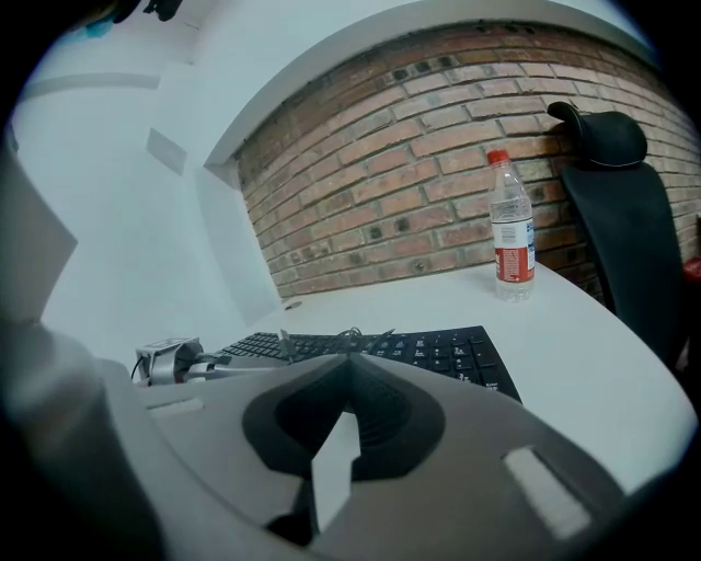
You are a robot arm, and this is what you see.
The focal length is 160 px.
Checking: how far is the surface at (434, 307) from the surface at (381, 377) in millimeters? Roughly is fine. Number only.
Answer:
273
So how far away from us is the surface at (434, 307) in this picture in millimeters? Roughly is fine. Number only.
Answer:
307
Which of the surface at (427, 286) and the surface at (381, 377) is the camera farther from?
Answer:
surface at (427, 286)
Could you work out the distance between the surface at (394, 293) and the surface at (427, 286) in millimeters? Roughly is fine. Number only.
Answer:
87
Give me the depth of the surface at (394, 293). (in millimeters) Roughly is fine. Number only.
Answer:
433
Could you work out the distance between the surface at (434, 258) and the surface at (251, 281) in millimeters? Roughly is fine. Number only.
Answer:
729
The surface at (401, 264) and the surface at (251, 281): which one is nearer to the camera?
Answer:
surface at (401, 264)
